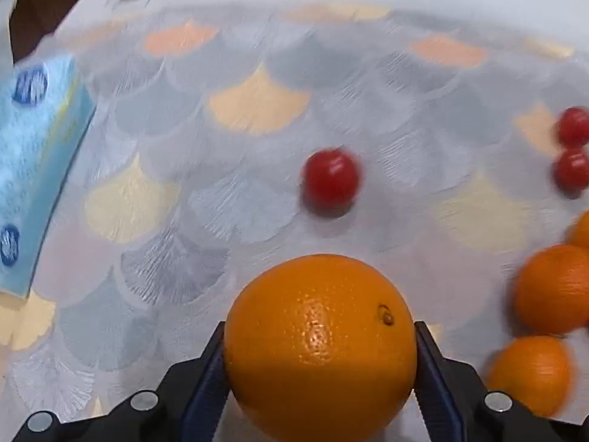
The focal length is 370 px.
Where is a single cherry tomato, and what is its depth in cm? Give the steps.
Position in the image: (331, 179)
Edges: (301, 181), (361, 183)
Apparent span = sqrt((361 - 301)^2 + (183 - 181)^2) = 60 px
Real span ≈ 2.8 cm
Depth = focal length * real span / apparent span = 370 * 2.8 / 60 = 17.3 cm
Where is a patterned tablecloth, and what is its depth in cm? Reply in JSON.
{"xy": [259, 104], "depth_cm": 20.7}
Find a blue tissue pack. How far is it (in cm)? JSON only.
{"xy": [12, 172], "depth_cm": 13.7}
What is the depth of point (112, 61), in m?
0.22
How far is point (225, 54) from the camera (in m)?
0.22
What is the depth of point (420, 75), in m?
0.22
